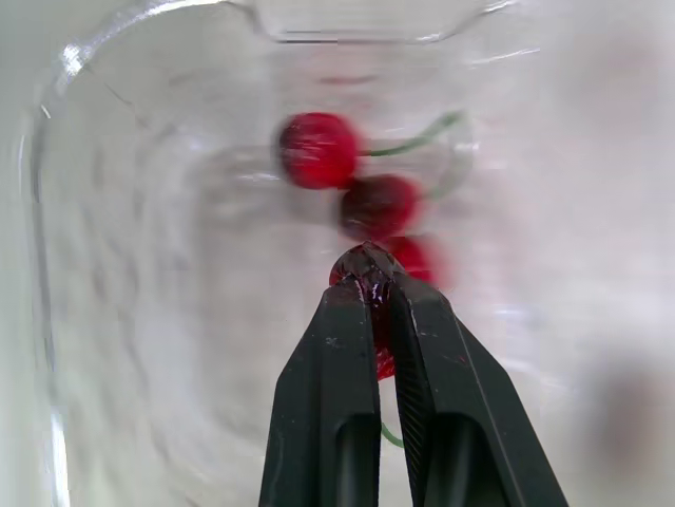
What's the range from the camera to pixel (339, 284)?
Options: 26.1 centimetres | 9.0 centimetres | 15.3 centimetres
9.0 centimetres
How far back from the lens is pixel (416, 465)?
Options: 11.5 centimetres | 6.6 centimetres | 3.8 centimetres
6.6 centimetres
depth of pixel (314, 199)
Options: 63.9 centimetres | 31.7 centimetres | 7.8 centimetres | 15.7 centimetres
15.7 centimetres
